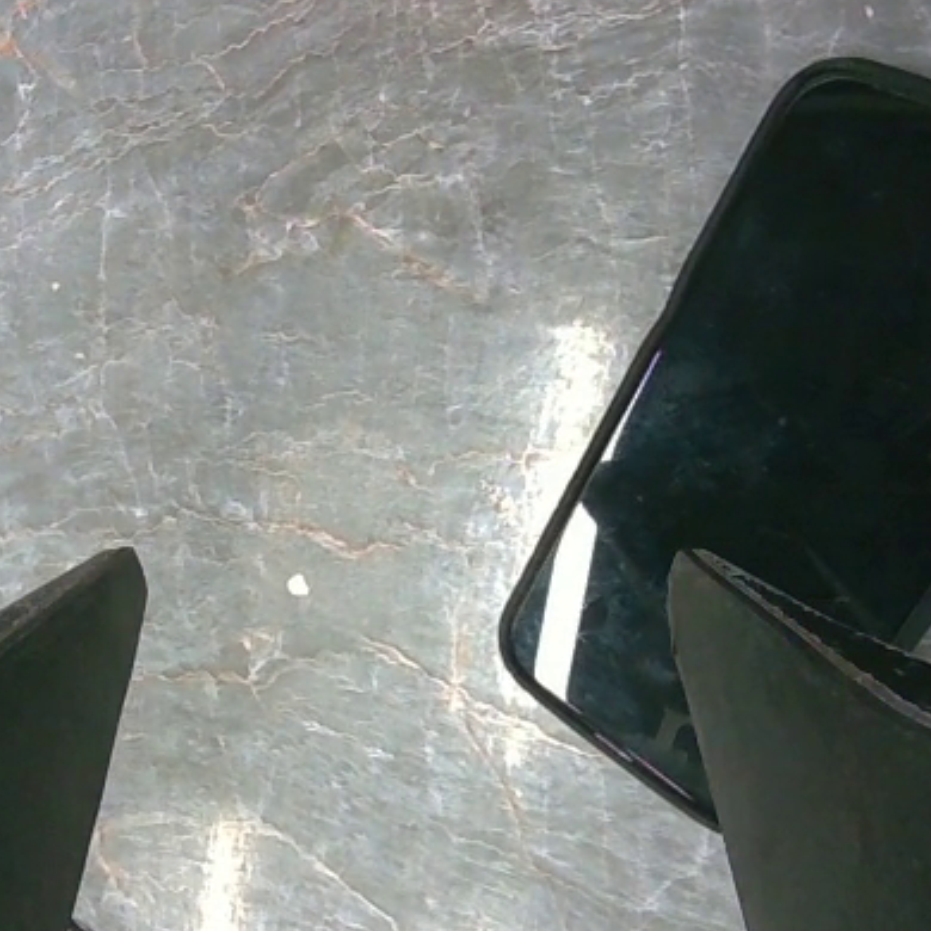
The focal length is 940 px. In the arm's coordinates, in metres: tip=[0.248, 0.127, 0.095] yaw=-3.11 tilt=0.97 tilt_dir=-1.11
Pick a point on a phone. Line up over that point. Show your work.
Phone: pixel (922, 273)
Spot straight below the gripper: (574, 529)
Error right in the picture ≈ 0.070 m
Error up in the picture ≈ 0.051 m
Picture right, in the arm's axes = (cos(yaw), sin(yaw)) = (cos(-3.11), sin(-3.11)) = (-1.000, -0.032)
Picture up, in the arm's axes = (-sin(yaw), cos(yaw)) = (0.032, -1.000)
Move = error right × picture right + error up × picture up = 0.070 × (-1.000, -0.032) + 0.051 × (0.032, -1.000) = (-0.068, -0.053) m
New position = tip + move = (0.248, 0.127) + (-0.068, -0.053) = (0.180, 0.074) m
Distance to move = √((-0.068)² + (-0.053)²) = 0.086 m
Lined up before the move (within 0.02 m)? 0.086 ≥ 0.02, so no
